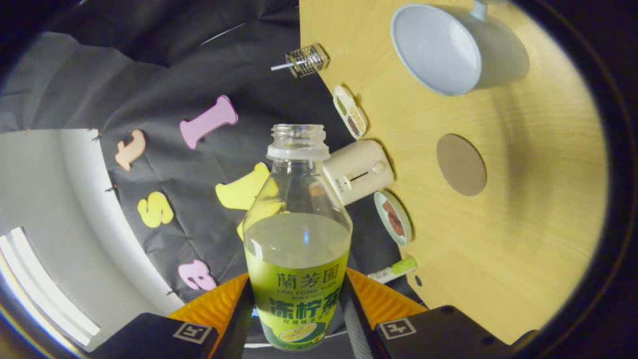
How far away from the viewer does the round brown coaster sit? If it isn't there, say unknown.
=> 290 mm
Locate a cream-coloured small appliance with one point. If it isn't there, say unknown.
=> (360,171)
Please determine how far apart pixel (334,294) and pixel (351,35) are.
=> 528 mm
